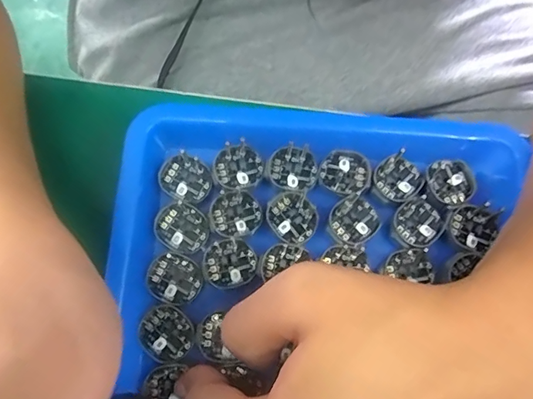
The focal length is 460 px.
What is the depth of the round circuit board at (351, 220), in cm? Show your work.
Endpoints: (370, 204), (335, 239)
Physical span ≈ 2.6 cm
Apparent span = √((370 - 335)² + (239 - 204)²) = 49 px
Depth = focal length · physical span / apparent span = 460 · 2.6 / 49 = 24.4 cm
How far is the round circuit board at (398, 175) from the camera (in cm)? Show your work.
Endpoints: (375, 194), (416, 166)
Physical span ≈ 2.7 cm
Apparent span = √((416 - 375)² + (194 - 166)²) = 50 px
Depth = focal length · physical span / apparent span = 460 · 2.7 / 50 = 24.8 cm
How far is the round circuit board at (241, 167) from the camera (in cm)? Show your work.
Endpoints: (242, 138), (242, 189)
Physical span ≈ 2.8 cm
Apparent span = 189 - 138 = 51 px
Depth = focal length · physical span / apparent span = 460 · 2.8 / 51 = 25.3 cm
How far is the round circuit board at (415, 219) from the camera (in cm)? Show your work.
Endpoints: (398, 208), (435, 241)
Physical span ≈ 2.6 cm
Apparent span = √((435 - 398)² + (241 - 208)²) = 50 px
Depth = focal length · physical span / apparent span = 460 · 2.6 / 50 = 23.9 cm
